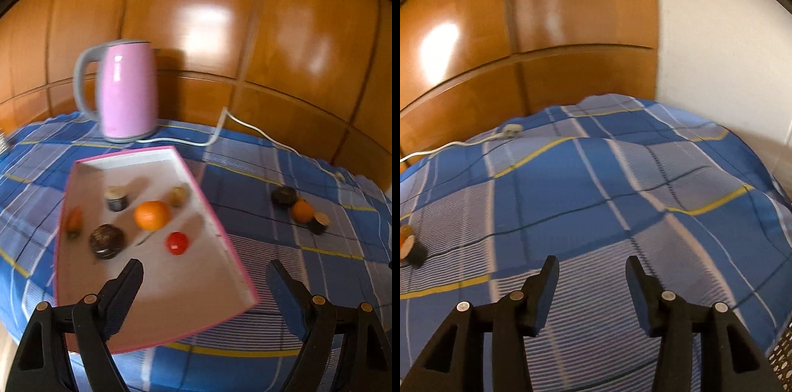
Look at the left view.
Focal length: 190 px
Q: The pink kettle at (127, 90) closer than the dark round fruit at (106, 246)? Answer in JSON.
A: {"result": false}
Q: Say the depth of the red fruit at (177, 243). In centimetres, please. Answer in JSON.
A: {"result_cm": 19.2}
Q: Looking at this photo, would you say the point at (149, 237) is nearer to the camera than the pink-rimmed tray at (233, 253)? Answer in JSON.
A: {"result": false}
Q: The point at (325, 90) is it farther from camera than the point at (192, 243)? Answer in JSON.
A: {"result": true}
